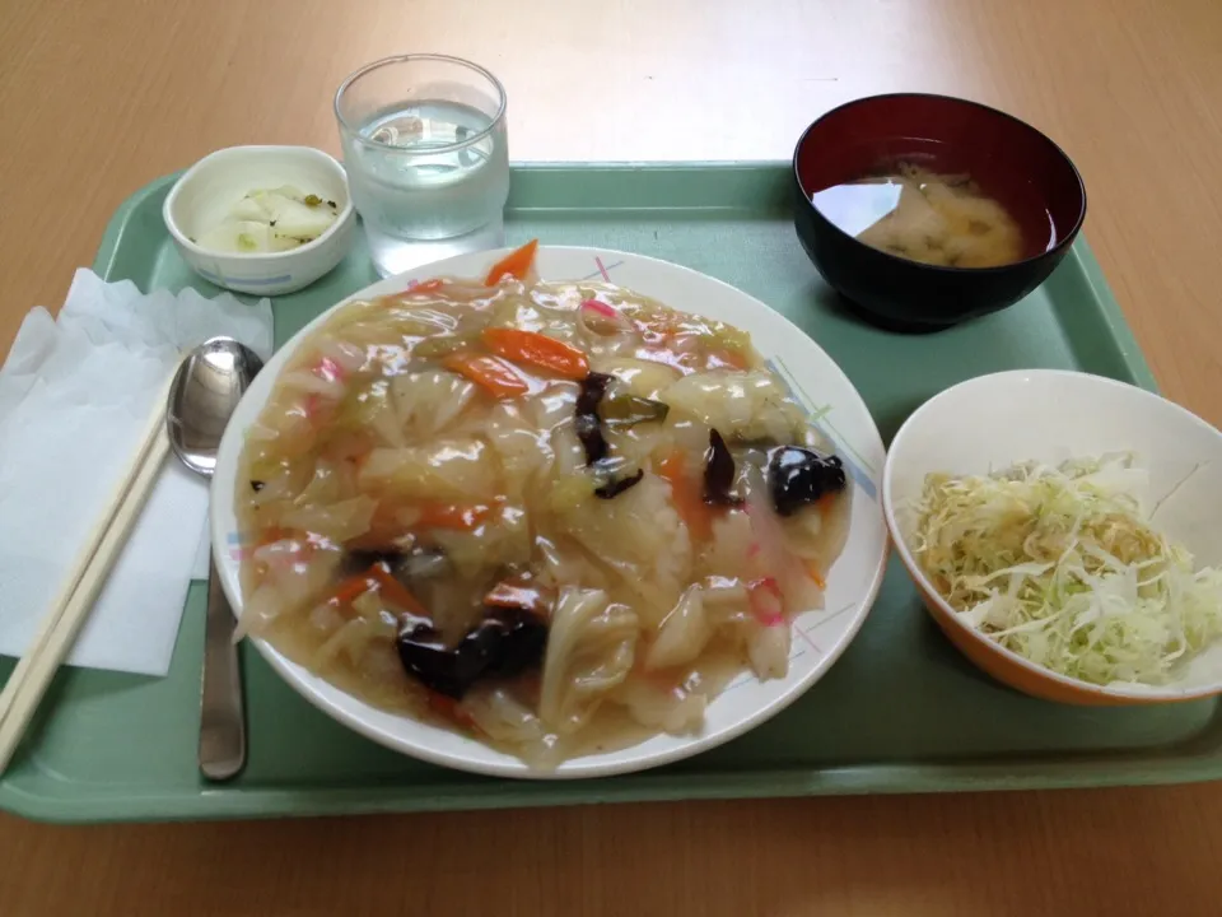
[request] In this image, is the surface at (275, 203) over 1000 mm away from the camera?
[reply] No
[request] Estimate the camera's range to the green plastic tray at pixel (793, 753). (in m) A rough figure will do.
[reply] 0.37
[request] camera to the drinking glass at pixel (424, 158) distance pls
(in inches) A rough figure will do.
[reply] 18
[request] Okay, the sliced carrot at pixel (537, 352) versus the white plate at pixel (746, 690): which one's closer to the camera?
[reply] white plate
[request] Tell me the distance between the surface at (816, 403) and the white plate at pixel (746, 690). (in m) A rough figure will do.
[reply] 0.12
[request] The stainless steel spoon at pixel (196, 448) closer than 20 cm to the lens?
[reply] No
